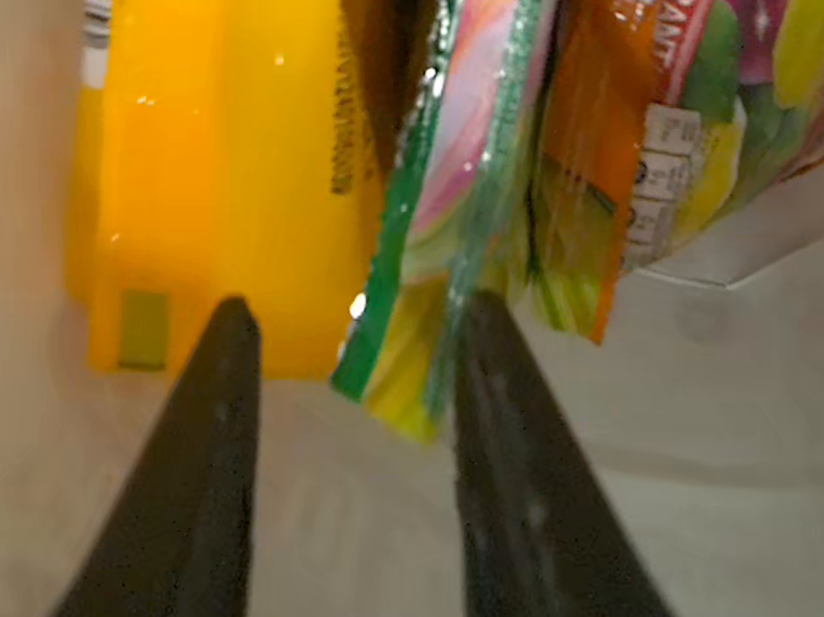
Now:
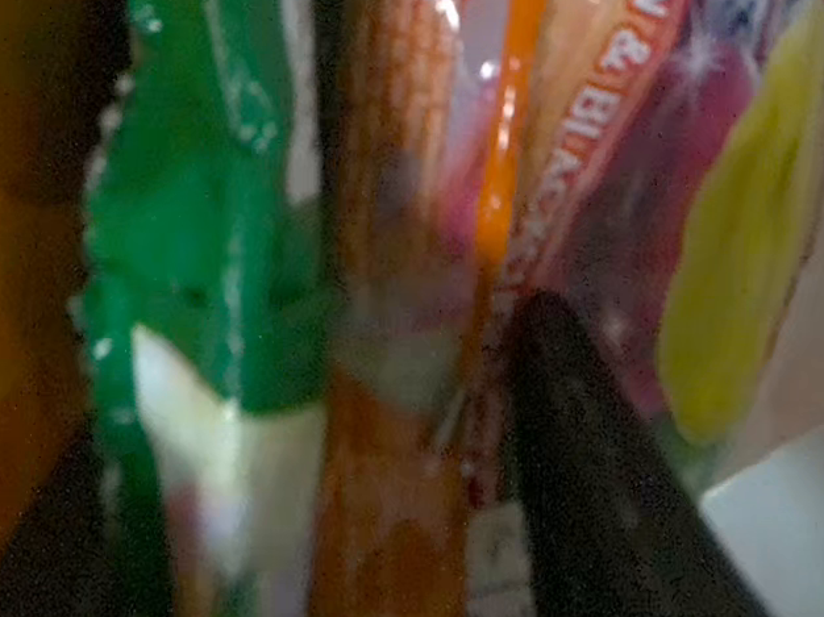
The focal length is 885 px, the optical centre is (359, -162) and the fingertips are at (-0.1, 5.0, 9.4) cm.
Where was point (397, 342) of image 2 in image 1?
out of view
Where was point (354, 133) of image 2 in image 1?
out of view
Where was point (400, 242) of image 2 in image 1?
out of view
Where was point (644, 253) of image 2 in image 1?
out of view
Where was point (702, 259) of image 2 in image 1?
out of view
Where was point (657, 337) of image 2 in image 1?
[777, 30]
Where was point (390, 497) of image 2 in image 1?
[608, 60]
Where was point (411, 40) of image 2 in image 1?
out of view
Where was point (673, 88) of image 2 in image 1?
out of view
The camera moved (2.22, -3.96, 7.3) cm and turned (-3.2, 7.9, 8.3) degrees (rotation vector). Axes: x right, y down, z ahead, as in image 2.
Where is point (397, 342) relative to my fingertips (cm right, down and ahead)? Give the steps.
Match in image 1: out of view, so can't triangulate
Depth ≈ 7.8 cm
Right of the camera ≈ 0.3 cm
Down from the camera ≈ 4.1 cm
From the fingertips = (right, down, depth) - fingertips = (0.3, 4.1, 7.8) - (-0.1, 5.0, 9.4) = (0.4, -0.9, -1.6) cm
If I closed now, would that point be between the fingertips? maybe
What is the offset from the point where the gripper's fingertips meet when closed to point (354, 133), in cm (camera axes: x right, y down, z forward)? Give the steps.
Match in image 1: out of view, so can't triangulate
Depth ≈ 7.7 cm
Right of the camera ≈ 0.0 cm
Down from the camera ≈ 2.4 cm
From the fingertips = (right, down, depth) - fingertips = (0.0, 2.4, 7.7) - (-0.1, 5.0, 9.4) = (0.1, -2.6, -1.7) cm
If I closed now, would that point be between the fingertips? no
